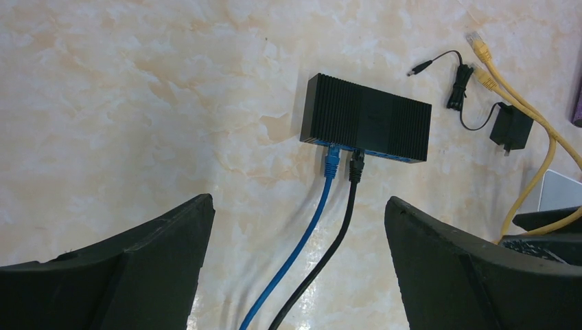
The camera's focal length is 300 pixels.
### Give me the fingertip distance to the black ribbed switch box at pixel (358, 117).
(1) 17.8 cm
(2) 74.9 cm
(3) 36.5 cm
1

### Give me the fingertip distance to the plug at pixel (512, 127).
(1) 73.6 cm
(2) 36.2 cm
2

